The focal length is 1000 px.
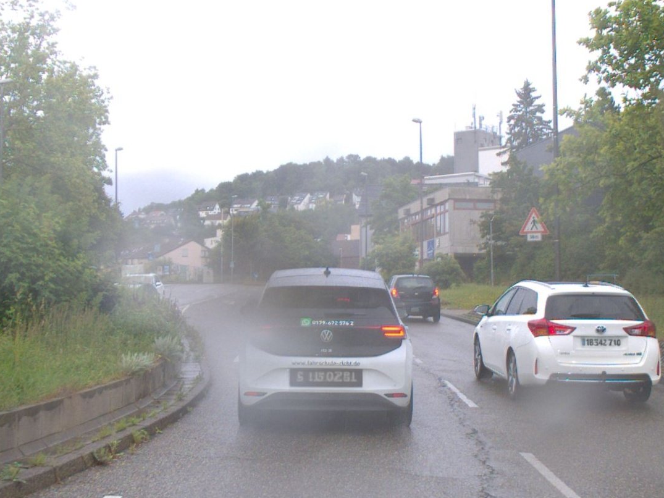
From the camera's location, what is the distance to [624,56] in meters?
23.0

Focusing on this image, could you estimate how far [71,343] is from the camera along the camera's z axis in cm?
1151

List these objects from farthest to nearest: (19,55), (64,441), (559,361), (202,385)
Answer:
(19,55) > (202,385) > (559,361) > (64,441)

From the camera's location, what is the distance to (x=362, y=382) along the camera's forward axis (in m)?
9.15

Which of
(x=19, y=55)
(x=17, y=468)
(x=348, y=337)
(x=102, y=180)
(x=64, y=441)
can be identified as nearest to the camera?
(x=17, y=468)

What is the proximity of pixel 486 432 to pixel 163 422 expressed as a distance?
3.14m

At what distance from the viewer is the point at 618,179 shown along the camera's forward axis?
26878 mm

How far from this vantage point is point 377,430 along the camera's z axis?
30.4 feet

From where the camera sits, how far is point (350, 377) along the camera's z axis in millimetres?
9142

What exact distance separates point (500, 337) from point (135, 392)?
5.38 meters

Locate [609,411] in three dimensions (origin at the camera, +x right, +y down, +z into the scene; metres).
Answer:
(3.20, 1.78, 11.36)

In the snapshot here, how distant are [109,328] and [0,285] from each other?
1.41m

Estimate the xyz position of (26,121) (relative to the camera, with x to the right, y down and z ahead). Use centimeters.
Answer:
(-1539, -611, 5098)

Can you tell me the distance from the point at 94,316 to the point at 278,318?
3.55 metres

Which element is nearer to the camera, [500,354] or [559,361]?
[559,361]

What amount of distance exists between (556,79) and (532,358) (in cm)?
1839

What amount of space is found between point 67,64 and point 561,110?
43333 mm

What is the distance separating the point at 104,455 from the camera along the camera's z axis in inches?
311

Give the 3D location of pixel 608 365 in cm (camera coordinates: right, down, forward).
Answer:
(315, 126, 1122)

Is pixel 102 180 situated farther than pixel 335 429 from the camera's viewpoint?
Yes

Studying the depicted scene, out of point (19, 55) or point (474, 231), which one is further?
point (474, 231)

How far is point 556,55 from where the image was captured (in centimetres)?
2860

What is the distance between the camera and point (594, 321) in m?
11.3
